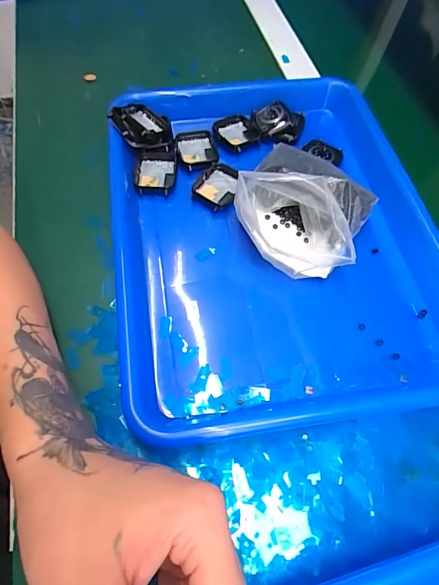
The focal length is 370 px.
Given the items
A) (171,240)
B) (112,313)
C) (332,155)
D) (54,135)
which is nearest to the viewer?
(112,313)

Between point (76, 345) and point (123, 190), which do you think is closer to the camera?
point (76, 345)

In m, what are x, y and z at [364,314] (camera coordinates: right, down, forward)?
(0.110, 0.018, 0.284)

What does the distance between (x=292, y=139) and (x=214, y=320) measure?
7.93 inches

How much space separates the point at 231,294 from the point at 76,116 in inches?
12.77

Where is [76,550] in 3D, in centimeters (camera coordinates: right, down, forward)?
(-5.2, 9.4, 12.6)

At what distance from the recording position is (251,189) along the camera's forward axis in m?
0.30

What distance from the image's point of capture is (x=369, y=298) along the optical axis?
0.29 metres

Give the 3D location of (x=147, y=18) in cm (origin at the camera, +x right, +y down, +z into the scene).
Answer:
(-11.4, -42.5, 59.5)

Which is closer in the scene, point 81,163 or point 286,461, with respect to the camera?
point 286,461

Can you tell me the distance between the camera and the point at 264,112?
36.8 cm

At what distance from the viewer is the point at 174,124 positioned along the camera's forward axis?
38.3cm

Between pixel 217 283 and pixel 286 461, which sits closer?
pixel 286 461

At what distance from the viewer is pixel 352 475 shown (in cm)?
22.8

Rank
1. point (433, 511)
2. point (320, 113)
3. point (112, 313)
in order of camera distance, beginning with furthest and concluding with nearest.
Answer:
1. point (320, 113)
2. point (112, 313)
3. point (433, 511)

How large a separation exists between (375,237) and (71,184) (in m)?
0.43

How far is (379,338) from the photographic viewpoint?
275mm

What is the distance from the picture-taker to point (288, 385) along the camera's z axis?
25.5 cm

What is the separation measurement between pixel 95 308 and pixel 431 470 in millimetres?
259

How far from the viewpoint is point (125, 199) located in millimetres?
333

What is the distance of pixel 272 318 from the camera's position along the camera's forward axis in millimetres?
279

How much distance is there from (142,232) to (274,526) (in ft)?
0.79

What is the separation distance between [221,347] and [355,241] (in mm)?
144
